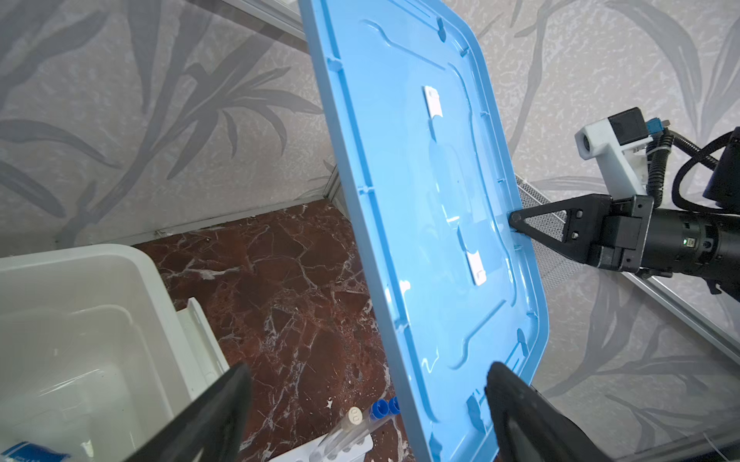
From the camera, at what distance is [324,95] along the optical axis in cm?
14.5

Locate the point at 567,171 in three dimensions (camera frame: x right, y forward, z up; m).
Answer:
(0.433, 0.566, 0.120)

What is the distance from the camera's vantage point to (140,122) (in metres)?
0.37

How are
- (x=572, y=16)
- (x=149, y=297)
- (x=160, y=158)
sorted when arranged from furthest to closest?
(x=572, y=16) → (x=160, y=158) → (x=149, y=297)

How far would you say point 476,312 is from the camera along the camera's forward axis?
0.21m

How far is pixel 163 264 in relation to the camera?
0.43 m

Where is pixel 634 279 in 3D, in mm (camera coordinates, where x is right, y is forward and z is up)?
(545, 531, -96)

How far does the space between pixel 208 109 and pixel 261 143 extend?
13.5 cm

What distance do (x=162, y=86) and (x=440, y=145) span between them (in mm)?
394

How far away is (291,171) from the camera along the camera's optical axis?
2.277 ft

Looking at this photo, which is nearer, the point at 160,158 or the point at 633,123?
the point at 633,123

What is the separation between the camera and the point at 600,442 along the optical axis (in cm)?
64.7

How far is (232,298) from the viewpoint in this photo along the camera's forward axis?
454 millimetres

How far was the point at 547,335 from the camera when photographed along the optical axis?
27.3cm

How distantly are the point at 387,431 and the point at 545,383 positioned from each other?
507 millimetres

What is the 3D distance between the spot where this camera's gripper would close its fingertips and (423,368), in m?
0.07

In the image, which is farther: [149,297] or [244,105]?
[244,105]

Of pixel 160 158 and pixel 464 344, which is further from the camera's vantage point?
pixel 160 158

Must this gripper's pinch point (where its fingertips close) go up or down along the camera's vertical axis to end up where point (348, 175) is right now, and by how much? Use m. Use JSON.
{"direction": "up", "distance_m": 0.078}

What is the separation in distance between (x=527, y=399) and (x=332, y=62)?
166mm

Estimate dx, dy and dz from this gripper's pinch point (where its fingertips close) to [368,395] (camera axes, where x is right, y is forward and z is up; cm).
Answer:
(0.0, 36.2, -22.2)

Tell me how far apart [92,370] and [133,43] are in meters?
0.37

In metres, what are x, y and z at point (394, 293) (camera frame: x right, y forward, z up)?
(0.015, 0.148, -0.034)

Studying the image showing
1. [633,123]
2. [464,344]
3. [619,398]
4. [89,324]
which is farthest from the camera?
[619,398]

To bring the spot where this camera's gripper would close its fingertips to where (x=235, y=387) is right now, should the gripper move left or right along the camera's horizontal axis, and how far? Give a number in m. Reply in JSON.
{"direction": "left", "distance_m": 0.043}

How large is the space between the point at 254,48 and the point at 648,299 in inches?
34.73

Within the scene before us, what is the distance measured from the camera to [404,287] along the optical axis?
0.16 metres
